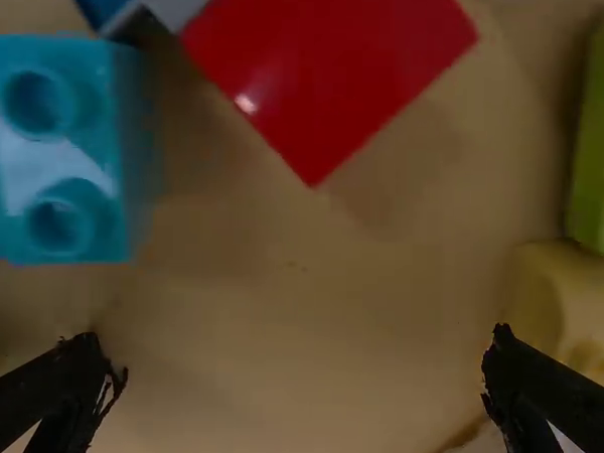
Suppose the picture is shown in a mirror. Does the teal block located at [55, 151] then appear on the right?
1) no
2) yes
2

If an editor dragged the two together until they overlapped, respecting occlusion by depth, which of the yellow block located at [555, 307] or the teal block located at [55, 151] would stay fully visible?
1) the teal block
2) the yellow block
1

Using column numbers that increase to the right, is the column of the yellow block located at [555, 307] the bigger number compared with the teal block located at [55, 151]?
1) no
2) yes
2

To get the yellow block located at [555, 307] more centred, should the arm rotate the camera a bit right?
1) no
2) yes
2

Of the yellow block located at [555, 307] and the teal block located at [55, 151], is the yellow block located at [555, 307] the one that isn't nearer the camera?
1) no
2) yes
2

